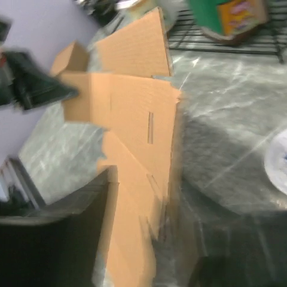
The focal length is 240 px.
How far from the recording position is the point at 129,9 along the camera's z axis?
46.7 cm

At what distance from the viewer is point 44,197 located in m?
0.574

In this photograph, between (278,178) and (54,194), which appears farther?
(54,194)

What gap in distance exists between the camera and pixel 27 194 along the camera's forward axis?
617mm

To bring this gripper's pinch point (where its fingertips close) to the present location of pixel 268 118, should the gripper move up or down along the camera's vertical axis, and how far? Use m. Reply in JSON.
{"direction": "up", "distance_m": 0.050}

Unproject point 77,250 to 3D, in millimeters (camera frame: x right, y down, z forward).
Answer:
(-19, 32, 70)

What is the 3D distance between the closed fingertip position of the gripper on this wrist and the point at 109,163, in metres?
0.220

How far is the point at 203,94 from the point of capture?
392mm

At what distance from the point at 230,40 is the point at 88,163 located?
1.187ft

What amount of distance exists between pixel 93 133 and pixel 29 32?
427 mm

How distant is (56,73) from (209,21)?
1.649 feet

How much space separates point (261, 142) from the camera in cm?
29.8

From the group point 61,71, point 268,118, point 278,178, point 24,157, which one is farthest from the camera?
point 24,157

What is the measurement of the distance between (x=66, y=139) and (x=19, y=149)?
298 mm

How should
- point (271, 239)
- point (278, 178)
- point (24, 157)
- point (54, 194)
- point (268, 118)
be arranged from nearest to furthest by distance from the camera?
point (271, 239) < point (278, 178) < point (268, 118) < point (54, 194) < point (24, 157)

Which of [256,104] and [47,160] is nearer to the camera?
[256,104]

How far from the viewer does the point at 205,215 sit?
0.073 metres

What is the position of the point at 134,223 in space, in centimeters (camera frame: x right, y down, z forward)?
(-0.9, 8.5, 25.1)

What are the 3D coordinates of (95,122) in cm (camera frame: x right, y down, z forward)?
(-8.1, -3.5, 40.3)

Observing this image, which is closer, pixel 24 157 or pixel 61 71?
pixel 61 71

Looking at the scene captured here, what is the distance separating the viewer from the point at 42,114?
81.8 centimetres

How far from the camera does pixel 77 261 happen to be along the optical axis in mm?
70

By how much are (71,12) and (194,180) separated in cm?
71.9

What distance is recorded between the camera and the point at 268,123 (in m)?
0.302

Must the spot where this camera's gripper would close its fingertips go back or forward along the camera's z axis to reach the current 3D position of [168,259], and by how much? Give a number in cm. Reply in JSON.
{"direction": "forward", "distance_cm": 16.2}

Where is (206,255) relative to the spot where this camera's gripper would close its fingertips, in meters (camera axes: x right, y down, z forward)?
(0.016, 0.009, -0.095)

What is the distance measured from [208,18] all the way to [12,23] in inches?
24.04
